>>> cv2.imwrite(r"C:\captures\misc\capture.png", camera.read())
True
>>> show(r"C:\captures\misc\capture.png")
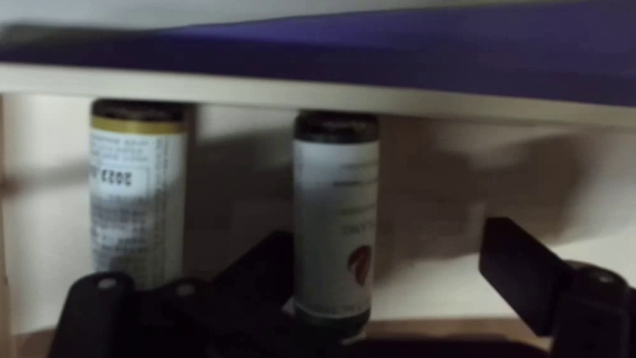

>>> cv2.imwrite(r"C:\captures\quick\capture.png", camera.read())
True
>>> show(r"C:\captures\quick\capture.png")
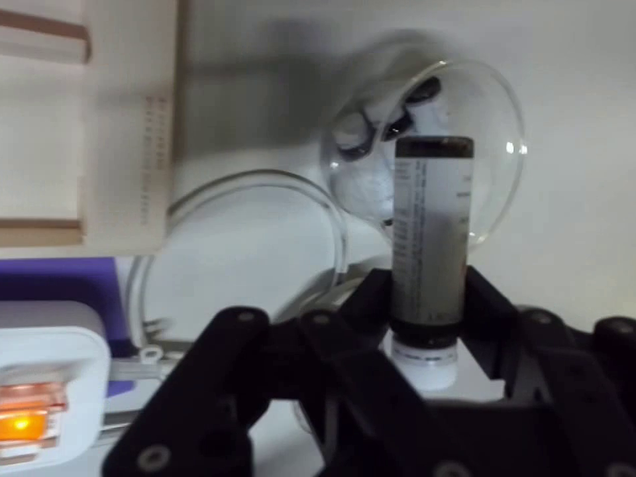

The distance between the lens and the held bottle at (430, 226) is 14 cm.
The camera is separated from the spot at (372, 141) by 32 cm.
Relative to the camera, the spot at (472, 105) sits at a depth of 38 cm.
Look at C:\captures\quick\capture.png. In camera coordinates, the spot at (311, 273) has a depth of 35 cm.
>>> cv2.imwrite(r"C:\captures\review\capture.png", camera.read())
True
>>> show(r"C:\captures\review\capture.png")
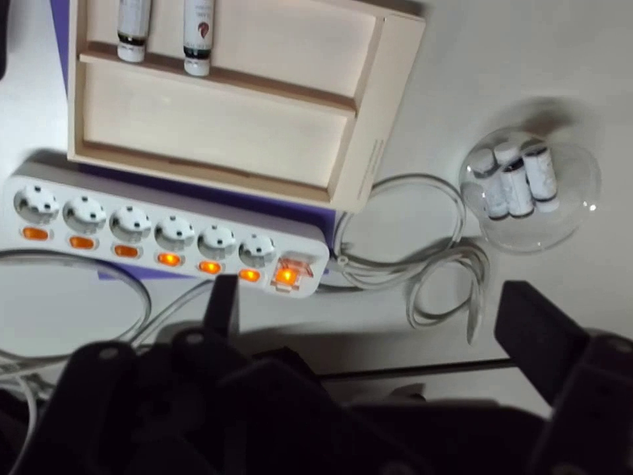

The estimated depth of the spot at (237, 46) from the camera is 44 cm.
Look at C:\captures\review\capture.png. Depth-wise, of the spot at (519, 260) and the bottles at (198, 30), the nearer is the bottles at (198, 30).
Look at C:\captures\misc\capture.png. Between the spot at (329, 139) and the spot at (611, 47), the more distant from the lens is the spot at (611, 47).
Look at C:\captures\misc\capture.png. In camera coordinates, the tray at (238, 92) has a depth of 11 cm.
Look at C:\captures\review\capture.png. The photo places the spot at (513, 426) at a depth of 9 cm.
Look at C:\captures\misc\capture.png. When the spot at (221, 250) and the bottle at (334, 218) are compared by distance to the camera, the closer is the bottle at (334, 218).
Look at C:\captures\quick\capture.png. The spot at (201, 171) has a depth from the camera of 29 cm.
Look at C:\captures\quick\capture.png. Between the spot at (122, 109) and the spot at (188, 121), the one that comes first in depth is the spot at (122, 109).
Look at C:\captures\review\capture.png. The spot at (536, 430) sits 9 cm from the camera.
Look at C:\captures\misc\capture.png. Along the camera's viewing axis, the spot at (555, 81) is 17 cm out.
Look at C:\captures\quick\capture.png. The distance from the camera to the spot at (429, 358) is 14 cm.
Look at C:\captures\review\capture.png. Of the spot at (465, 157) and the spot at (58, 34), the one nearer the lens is the spot at (58, 34).
